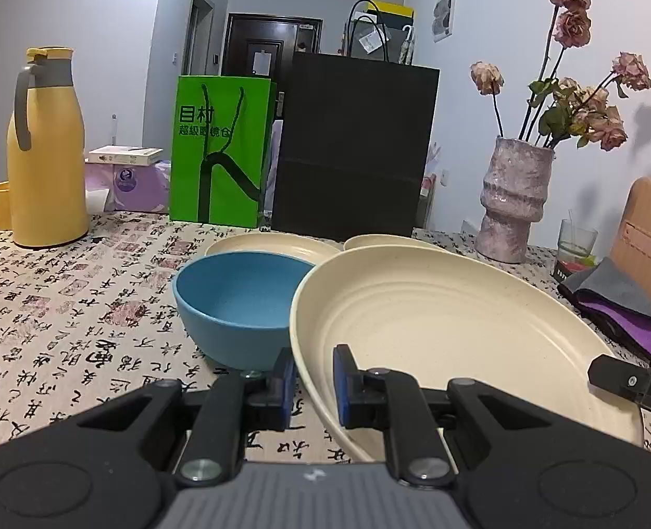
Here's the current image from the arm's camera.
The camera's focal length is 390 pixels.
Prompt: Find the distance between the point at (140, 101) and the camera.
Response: 259.0 cm.

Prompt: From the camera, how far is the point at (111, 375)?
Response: 30.6 cm.

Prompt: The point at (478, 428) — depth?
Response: 7.3 cm.

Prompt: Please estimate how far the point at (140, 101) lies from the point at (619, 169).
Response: 302.9 cm.

